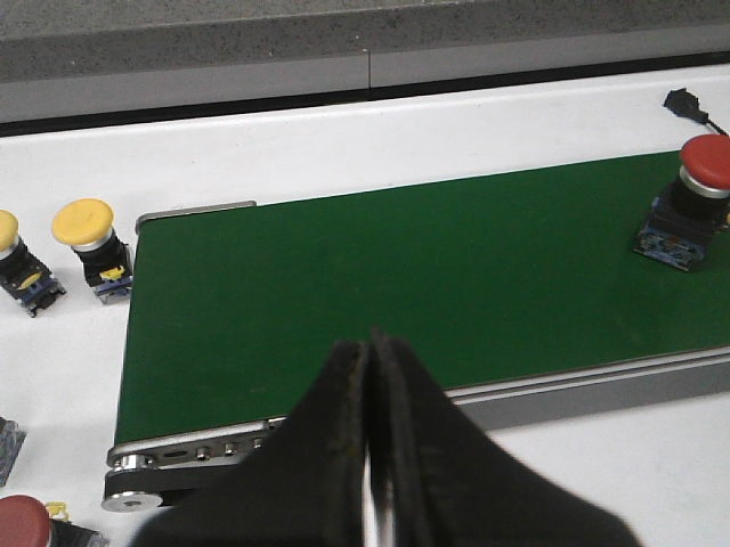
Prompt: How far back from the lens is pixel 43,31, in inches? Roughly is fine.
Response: 18 inches.

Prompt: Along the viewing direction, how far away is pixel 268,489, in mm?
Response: 64 millimetres.

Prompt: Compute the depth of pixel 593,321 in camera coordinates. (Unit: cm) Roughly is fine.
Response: 32 centimetres.

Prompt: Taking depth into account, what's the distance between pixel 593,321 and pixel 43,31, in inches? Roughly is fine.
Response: 18 inches.

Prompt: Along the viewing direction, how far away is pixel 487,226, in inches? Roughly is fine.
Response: 14 inches.

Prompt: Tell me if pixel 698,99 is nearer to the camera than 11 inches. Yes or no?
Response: No.

